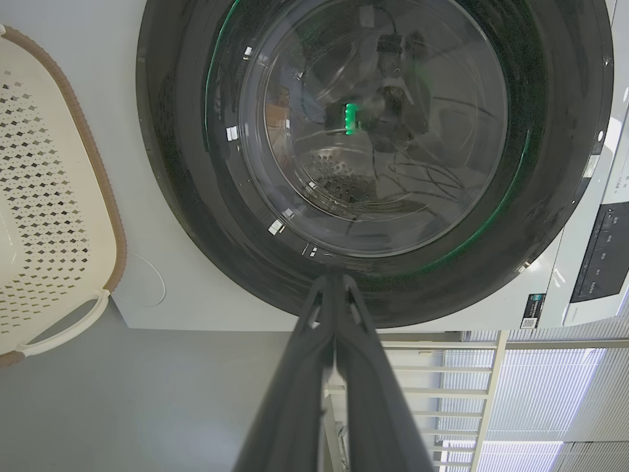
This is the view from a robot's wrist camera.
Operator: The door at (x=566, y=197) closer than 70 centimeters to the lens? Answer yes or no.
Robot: yes
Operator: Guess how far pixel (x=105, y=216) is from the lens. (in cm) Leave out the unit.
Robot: 39.9
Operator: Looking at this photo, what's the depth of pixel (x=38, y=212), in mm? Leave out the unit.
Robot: 401
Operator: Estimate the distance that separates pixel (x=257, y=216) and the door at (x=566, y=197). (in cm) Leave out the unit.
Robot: 32.6
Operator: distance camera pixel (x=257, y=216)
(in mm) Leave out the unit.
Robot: 378
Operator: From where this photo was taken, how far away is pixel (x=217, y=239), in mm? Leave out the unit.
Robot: 371
